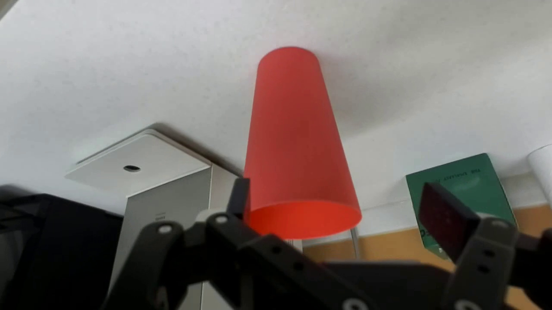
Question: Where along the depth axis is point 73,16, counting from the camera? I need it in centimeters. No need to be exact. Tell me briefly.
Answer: The range from the camera to point 73,16 is 25 centimeters.

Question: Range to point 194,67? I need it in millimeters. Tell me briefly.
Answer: The estimated depth of point 194,67 from the camera is 296 millimeters.

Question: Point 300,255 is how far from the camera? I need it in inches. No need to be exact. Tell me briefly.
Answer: Point 300,255 has a depth from the camera of 4 inches.

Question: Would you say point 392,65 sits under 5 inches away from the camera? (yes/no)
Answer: No.

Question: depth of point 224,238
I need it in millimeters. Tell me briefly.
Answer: The camera is separated from point 224,238 by 104 millimeters.

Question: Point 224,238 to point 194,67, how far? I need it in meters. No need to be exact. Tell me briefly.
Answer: The vector from point 224,238 to point 194,67 has a length of 0.23 meters.

